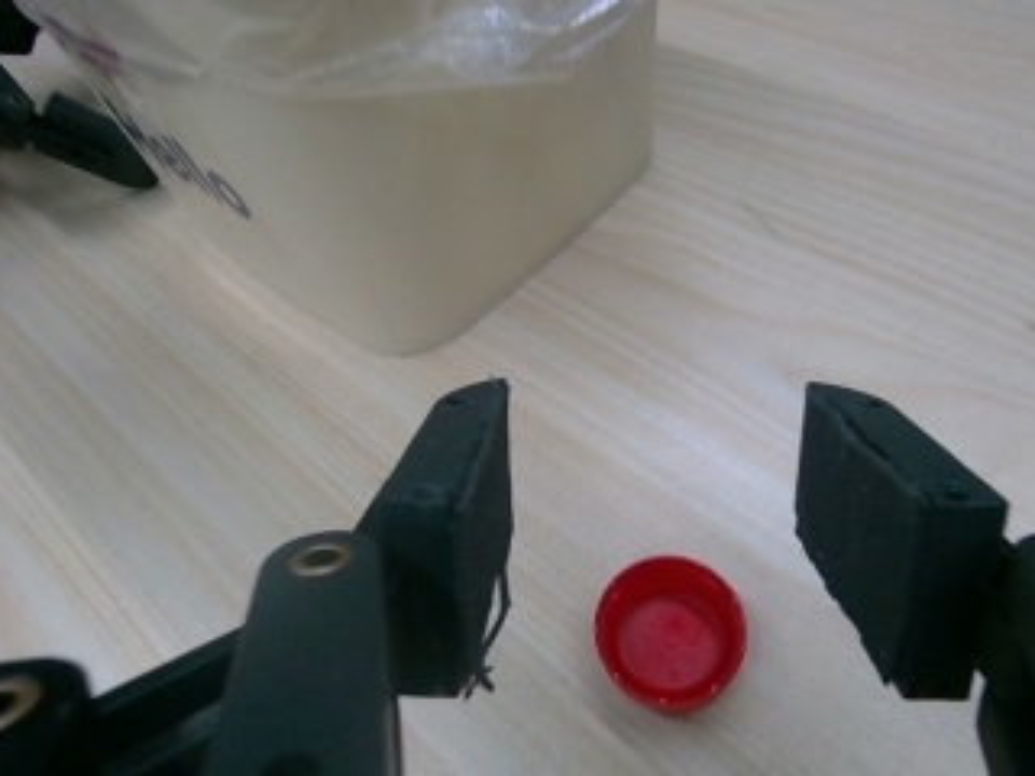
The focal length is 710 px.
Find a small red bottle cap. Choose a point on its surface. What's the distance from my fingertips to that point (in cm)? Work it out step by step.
Where the fingertips would meet: pixel (649, 428), depth: about 11.2 cm
Small red bottle cap: pixel (671, 632), depth: about 15.9 cm
Ahead = object depth - fingertip depth = 15.9 - 11.2 = 4.7 cm
Right of the fingertips: about 0.9 cm
Down from the fingertips: about 4.9 cm
Straight-line distance = sqrt(ahead^2 + right^2 + down^2) = sqrt(4.7^2 + 0.9^2 + 4.9^2) = 6.8 cm
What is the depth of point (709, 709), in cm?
15.2
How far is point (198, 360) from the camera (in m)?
0.226
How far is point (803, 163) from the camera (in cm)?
26.2
